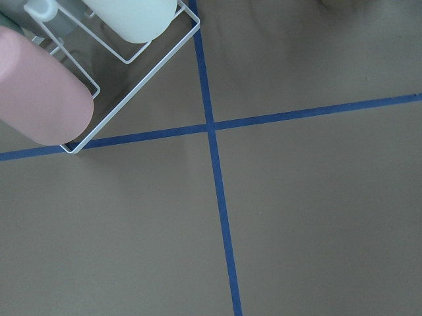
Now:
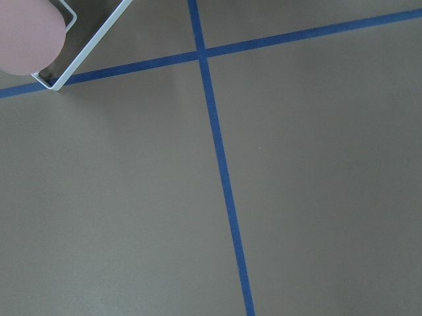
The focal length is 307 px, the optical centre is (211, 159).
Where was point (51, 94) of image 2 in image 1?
[69, 157]
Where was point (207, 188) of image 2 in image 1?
[210, 249]
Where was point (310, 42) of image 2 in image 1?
[306, 120]
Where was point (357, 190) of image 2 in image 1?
[349, 255]
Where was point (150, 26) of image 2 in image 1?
[165, 101]
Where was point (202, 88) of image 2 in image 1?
[209, 157]
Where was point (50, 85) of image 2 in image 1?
[70, 149]
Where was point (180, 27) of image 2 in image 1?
[192, 102]
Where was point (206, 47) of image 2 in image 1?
[214, 120]
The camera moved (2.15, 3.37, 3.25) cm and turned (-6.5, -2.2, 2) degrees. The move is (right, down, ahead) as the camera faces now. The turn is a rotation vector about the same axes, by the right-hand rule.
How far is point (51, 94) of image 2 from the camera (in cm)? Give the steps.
Match in image 1: (69, 157)
Lens distortion: small
Without the rotation = (69, 157) rotated by (6.5, 2.2, -2) degrees = (82, 127)
Shift in y = 127 − 94 = 33 px
Pixels from centre = 127 − 159 = -32 px
Depth = (focal length × move down − pixels from centre × move ahead) ÷ shift = (307 × 3.37 − (-32) × 3.25) ÷ 33 = (1034.59 − (-104)) ÷ 33 = 1138.59 ÷ 33 = 34.5 cm
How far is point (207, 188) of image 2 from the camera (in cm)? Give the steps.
Match in image 1: (210, 249)
Lens distortion: small
Without the rotation = (210, 249) rotated by (6.5, 2.2, -2) degrees = (224, 212)
Shift in y = 212 − 188 = 24 px
Pixels from centre = 212 − 159 = 53 px
Depth = (focal length × move down − pixels from centre × move ahead) ÷ shift = (307 × 3.37 − 53 × 3.25) ÷ 24 = (1034.59 − 172.25) ÷ 24 = 862.34 ÷ 24 = 35.9 cm
